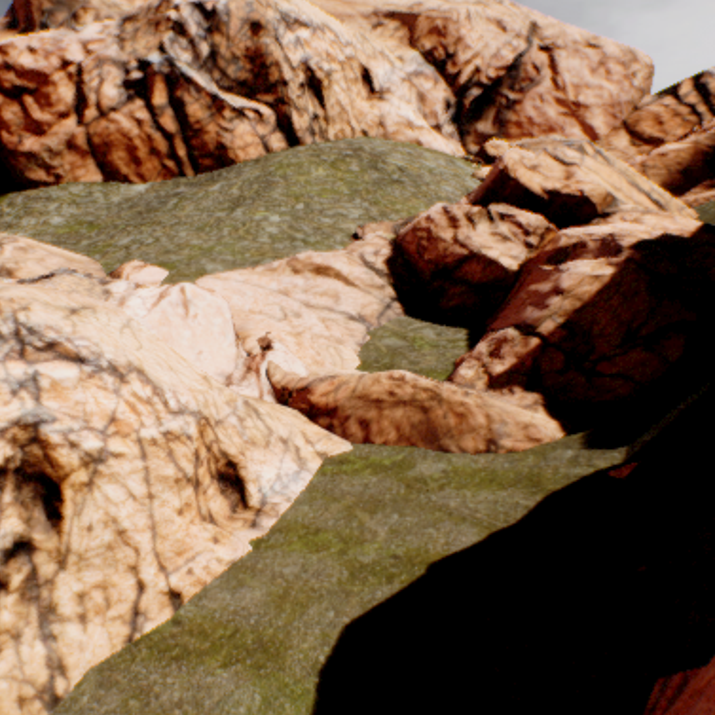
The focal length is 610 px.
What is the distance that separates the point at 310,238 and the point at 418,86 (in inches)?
1517

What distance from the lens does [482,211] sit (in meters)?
26.1

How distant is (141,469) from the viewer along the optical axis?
36.5 ft

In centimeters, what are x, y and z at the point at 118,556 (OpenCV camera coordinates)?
(-437, 362, 1060)

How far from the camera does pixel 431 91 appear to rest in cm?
6396

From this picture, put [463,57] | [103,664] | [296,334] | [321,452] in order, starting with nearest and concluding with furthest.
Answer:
[103,664] → [321,452] → [296,334] → [463,57]

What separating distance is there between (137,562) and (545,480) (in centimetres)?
858

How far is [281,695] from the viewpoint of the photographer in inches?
360

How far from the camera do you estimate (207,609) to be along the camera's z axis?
11.0 meters

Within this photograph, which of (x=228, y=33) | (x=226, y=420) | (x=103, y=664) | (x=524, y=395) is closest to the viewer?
(x=103, y=664)

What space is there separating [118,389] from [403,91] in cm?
5745

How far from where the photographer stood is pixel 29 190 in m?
45.3

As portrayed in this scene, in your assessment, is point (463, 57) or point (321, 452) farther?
point (463, 57)

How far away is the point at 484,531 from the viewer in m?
12.3

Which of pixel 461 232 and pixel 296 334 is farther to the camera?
pixel 461 232

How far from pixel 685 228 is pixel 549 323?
1017cm

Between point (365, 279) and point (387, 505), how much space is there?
14609 millimetres

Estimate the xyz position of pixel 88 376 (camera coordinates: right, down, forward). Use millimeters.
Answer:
(-5141, 359, 11041)

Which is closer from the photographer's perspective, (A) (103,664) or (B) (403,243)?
(A) (103,664)

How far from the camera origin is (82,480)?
405 inches

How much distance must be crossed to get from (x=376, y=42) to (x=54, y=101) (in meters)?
32.2

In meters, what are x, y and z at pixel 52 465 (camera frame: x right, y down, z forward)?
(-5.33, 1.88, 10.02)

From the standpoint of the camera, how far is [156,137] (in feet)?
152
